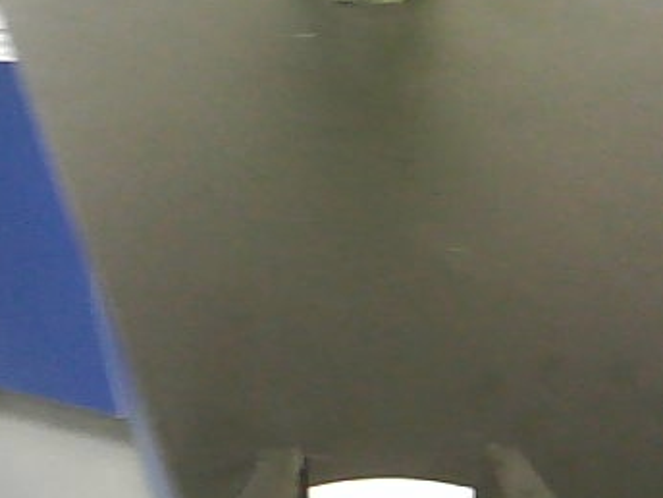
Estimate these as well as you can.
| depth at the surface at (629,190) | 610 millimetres |
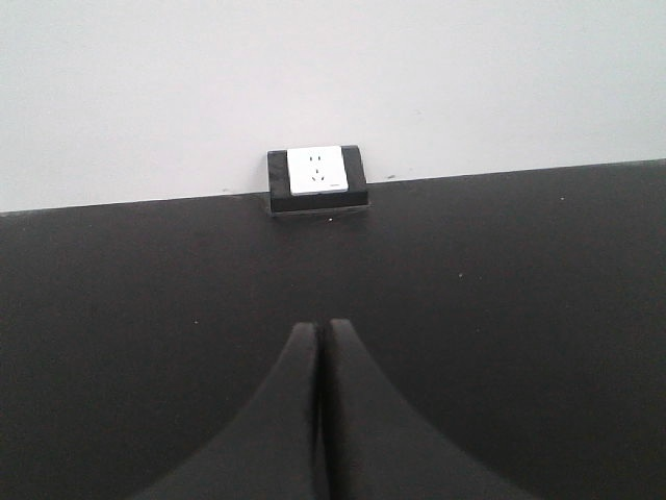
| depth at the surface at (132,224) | 742 millimetres |
